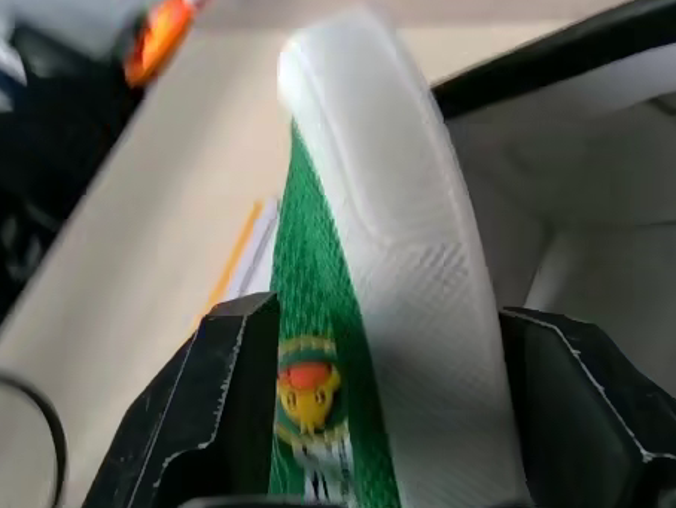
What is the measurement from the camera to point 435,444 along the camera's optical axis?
3.25 inches

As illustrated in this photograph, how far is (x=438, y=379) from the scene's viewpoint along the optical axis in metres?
0.082

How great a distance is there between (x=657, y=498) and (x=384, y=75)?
69 mm

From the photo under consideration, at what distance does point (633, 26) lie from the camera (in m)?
0.097

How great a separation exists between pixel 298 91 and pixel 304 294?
0.118ft

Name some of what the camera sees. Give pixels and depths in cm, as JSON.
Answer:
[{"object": "shoe", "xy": [387, 254], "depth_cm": 8.3}]

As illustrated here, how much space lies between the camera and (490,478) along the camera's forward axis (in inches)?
3.17

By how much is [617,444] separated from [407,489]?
0.032 meters

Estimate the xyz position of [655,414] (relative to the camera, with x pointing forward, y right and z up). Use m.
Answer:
(0.066, 0.036, -0.018)

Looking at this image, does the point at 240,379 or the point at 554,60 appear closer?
the point at 240,379

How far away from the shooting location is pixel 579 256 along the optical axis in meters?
0.165

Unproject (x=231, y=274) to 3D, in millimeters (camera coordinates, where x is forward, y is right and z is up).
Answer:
(339, -61, -12)

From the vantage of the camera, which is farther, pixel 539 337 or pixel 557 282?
pixel 557 282

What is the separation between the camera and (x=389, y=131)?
8.8cm

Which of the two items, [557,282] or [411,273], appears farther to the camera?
[557,282]

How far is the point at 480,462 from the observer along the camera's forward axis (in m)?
0.081

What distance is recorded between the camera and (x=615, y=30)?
9.9 centimetres
